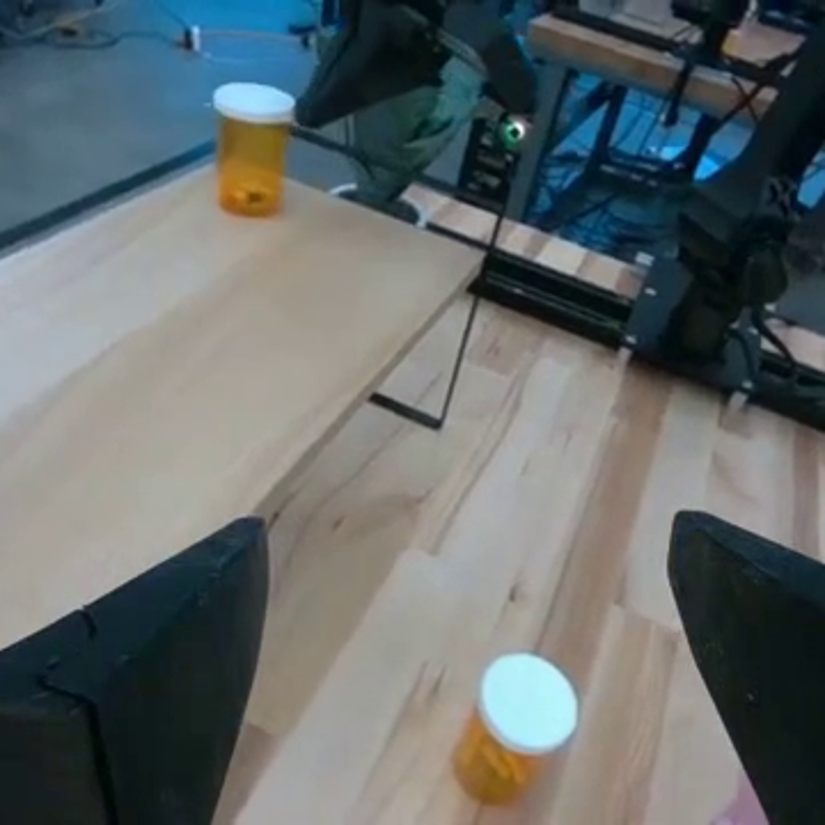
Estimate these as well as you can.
If each object's y is its pixel distance from the top edge of the image, which is nearer zero, the orange medicine bottle at <523, 720> or the round white cap at <248, 101>?
Options: the orange medicine bottle | the round white cap
the round white cap
Suppose wrapping paper unrolled sideways across the frame reached the orange medicine bottle at <523, 720> first and the round white cap at <248, 101> second. Which edge, left or right, did it start at?
Options: left | right
right
To get the round white cap at <248, 101> sliding toward the orange medicine bottle at <523, 720>, which side of it do I hit, left or right, camera view?
Options: left | right
left
